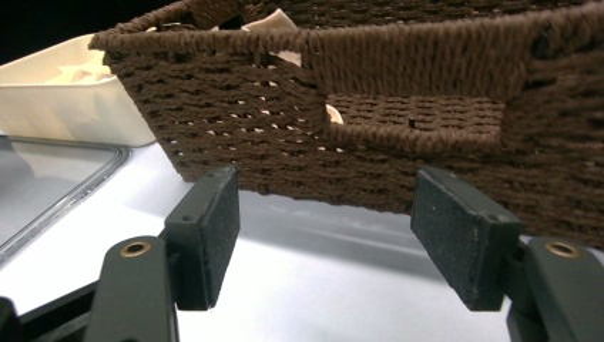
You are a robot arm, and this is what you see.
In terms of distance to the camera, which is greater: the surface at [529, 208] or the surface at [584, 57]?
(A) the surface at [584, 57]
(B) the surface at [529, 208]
B
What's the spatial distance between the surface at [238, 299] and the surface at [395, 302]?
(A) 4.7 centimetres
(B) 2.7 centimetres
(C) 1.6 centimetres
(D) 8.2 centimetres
D
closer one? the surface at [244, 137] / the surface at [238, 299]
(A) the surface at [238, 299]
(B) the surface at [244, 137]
A
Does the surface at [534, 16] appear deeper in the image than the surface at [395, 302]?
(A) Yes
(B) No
B
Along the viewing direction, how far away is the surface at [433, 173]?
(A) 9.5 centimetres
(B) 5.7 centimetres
A
